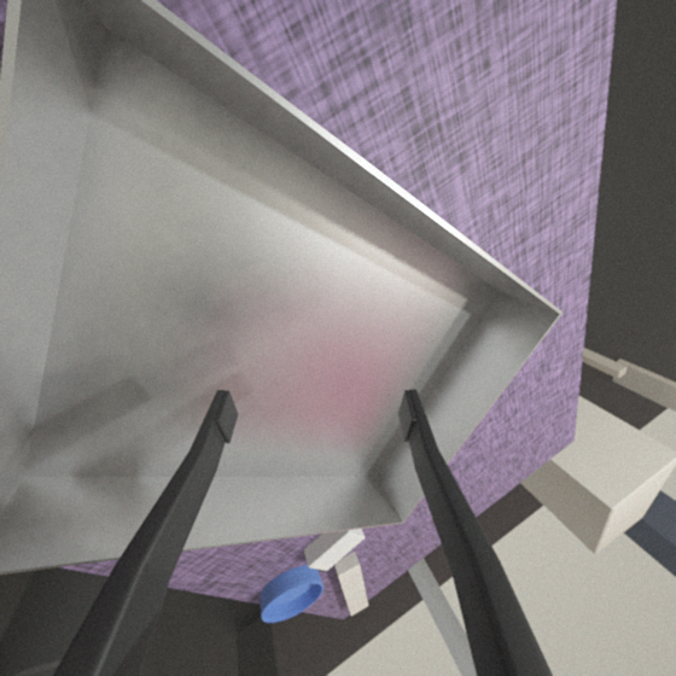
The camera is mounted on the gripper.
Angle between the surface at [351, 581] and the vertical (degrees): 90
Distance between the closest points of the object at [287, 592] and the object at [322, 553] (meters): 0.024
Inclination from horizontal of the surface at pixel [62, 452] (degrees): 0
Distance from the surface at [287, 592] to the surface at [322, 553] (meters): 0.110
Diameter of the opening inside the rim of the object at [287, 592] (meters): 0.079
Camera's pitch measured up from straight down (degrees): 36
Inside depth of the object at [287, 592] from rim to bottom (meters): 0.016
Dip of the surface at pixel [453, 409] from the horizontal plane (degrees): 90
